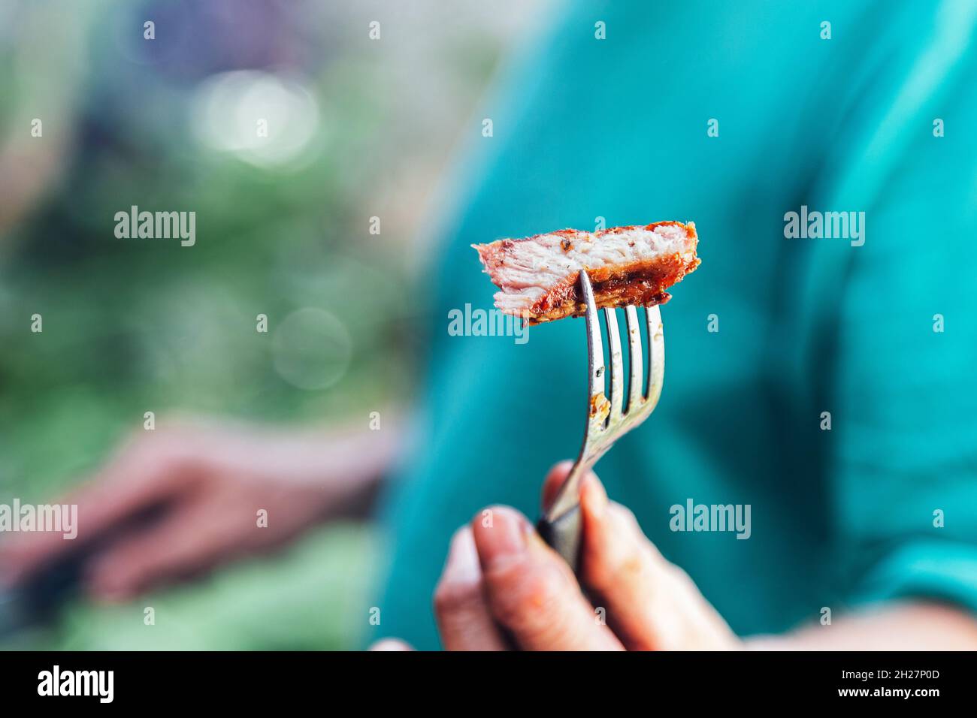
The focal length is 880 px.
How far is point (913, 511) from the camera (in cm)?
23.8
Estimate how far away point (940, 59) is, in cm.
24.9
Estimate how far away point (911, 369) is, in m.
0.241
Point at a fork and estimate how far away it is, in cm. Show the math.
Location: (606, 409)
Opposite edges: (560, 553), (645, 307)
Apparent size = √((645 − 560)² + (553 − 307)²) = 260 px
Real size ≈ 7.2 cm
Depth = focal length × real size ÷ apparent size = 880 × 7.2 ÷ 260 = 24.4 cm
